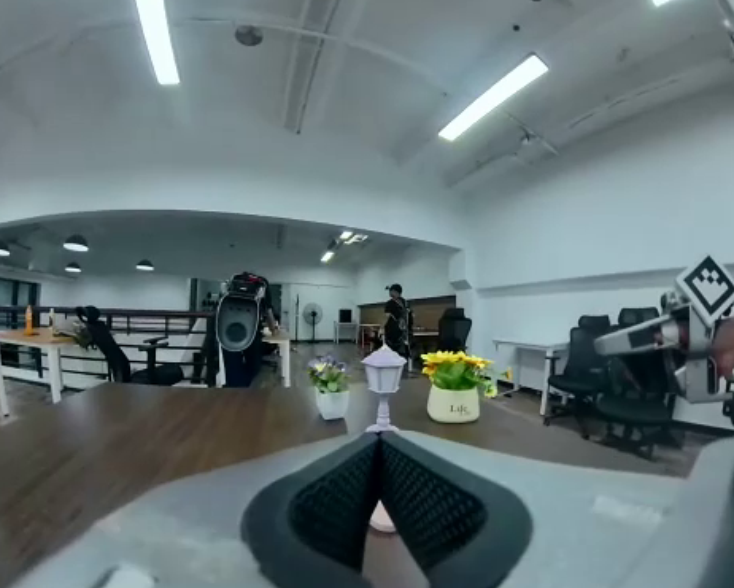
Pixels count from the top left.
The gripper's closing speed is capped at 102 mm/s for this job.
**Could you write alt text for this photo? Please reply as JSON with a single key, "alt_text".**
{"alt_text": "A gripper's view of a wooden table with a small lamp-post ornament between two potted flower decorations, in an open office with desks and black chairs."}

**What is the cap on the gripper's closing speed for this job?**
The closing speed is capped at 102 mm/s.

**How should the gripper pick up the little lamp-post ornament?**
Gently, by its post, keeping it upright.

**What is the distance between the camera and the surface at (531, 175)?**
roughly 2.50 m

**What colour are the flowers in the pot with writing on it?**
The flowers in that pot are yellow.

